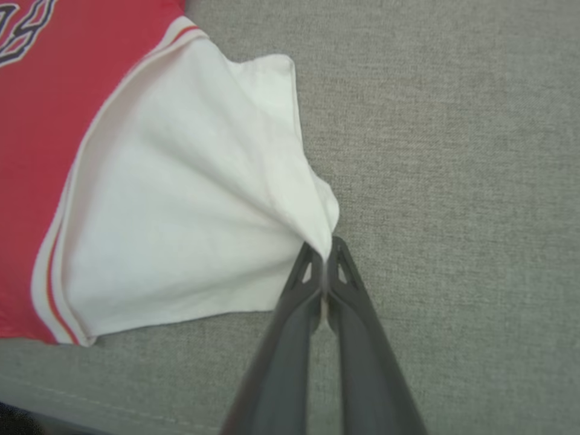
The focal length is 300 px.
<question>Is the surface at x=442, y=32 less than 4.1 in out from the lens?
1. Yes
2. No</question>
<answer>2. No</answer>
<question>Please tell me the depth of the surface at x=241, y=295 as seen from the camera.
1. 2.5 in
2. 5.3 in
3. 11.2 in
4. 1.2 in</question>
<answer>2. 5.3 in</answer>
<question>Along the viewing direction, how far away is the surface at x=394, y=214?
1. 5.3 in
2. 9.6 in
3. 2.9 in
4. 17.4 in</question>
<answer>1. 5.3 in</answer>
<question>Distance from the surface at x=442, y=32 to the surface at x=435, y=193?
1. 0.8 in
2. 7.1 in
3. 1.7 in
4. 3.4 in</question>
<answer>4. 3.4 in</answer>
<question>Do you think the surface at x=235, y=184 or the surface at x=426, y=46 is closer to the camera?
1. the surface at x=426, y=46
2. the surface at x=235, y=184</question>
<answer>2. the surface at x=235, y=184</answer>
